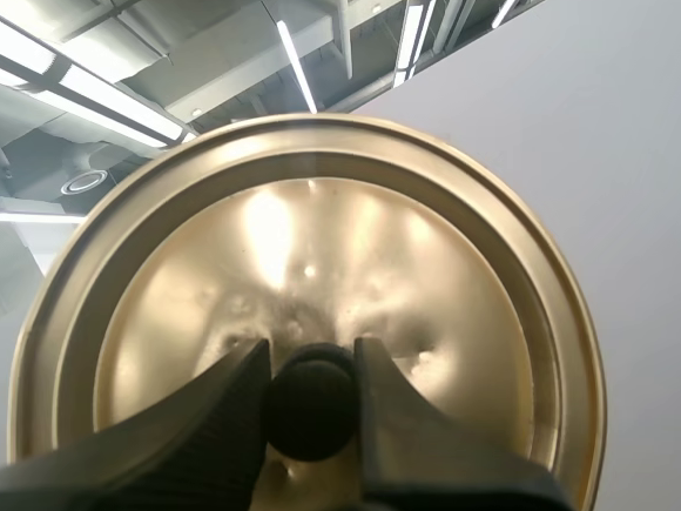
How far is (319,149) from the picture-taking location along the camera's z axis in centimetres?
14.3

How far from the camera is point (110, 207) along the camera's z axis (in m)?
0.140

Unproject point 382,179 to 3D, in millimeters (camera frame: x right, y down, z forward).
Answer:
(14, -25, 148)

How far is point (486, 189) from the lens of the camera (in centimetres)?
14.1

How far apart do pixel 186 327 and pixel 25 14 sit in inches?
124.01

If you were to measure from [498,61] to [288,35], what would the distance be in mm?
3333

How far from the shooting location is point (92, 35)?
2764 mm

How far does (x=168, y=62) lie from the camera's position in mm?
3233

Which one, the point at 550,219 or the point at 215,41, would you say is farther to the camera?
the point at 215,41

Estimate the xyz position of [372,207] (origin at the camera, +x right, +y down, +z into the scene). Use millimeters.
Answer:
(11, -16, 149)

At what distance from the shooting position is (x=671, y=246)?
0.379 meters

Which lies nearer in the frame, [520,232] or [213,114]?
[520,232]

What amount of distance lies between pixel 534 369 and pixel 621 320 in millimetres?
305

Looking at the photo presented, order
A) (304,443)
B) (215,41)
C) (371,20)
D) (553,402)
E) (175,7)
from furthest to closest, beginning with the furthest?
(371,20)
(215,41)
(175,7)
(553,402)
(304,443)

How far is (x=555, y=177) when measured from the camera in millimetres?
382

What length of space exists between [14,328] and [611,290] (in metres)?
0.601

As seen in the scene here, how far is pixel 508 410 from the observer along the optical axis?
14.2cm
